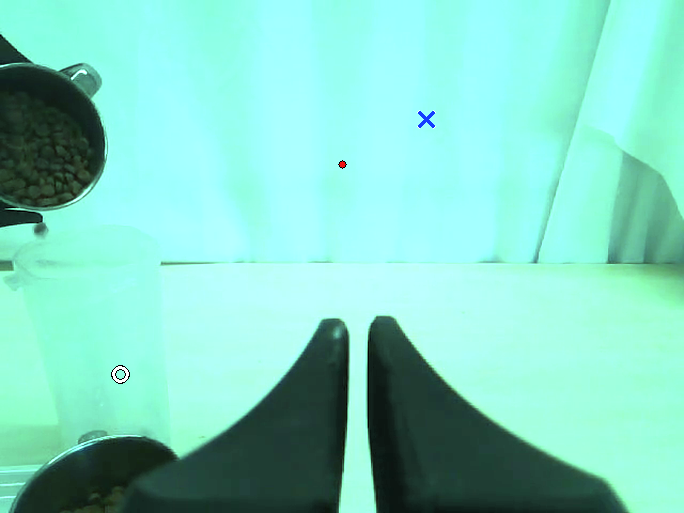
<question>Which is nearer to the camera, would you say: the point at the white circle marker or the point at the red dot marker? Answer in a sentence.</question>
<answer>Comparing how far the point at the white circle marker and the point at the red dot marker are from the camera, the nearer is the point at the white circle marker.</answer>
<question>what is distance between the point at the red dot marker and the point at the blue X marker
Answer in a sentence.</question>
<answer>Measured in 3D, the distance from the point at the red dot marker to the point at the blue X marker is 12.0 centimetres.</answer>
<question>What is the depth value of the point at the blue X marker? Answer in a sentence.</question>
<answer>In camera coordinates, the point at the blue X marker has a depth of 66.1 centimetres.</answer>
